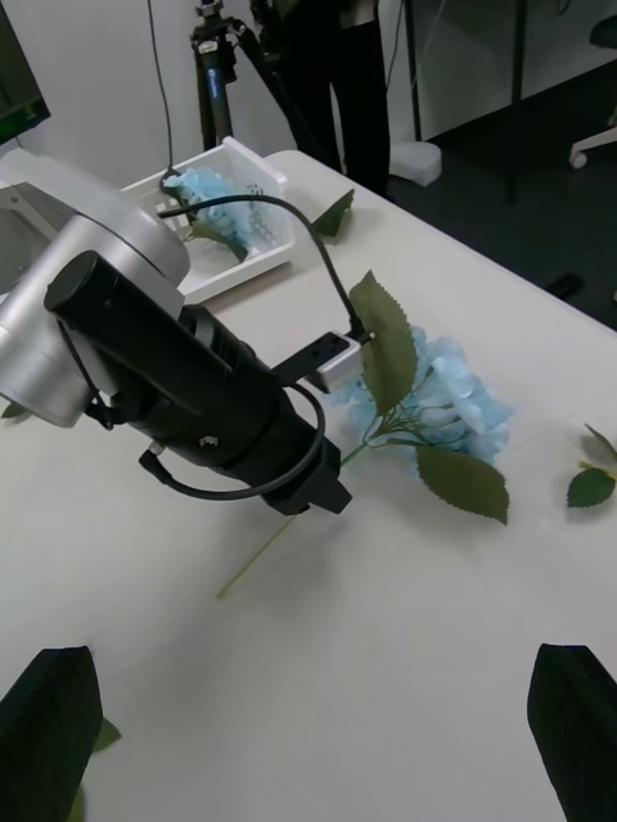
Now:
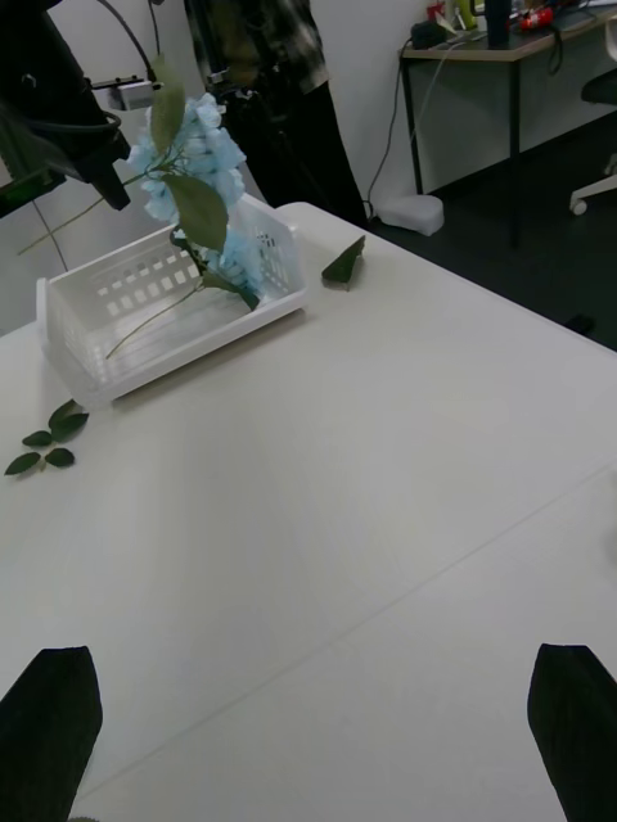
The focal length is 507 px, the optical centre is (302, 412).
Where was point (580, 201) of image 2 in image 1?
[580, 153]
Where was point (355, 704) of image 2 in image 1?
[323, 624]
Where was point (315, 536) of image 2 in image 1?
hidden
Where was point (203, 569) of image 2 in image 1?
[190, 507]
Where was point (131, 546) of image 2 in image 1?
[123, 486]
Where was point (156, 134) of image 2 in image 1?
moved
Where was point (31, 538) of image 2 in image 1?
[28, 478]
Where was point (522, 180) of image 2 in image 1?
[523, 129]
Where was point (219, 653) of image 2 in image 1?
[204, 580]
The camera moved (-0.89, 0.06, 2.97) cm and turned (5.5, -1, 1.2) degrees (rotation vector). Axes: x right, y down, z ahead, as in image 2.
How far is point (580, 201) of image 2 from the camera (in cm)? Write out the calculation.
Same point in image 1: (580, 153)
Lens distortion: small
With the camera's turn undone = (580, 153) rotated by (-5.5, 1, -1.2) degrees = (574, 204)
Parallax in x = 574 − 580 = -6 px, too small to triangulate
Estimated depth ≈ 215.1 cm
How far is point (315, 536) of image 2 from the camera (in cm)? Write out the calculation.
Same point in image 1: hidden, so can't triangulate
Estimated depth ≈ 44.8 cm
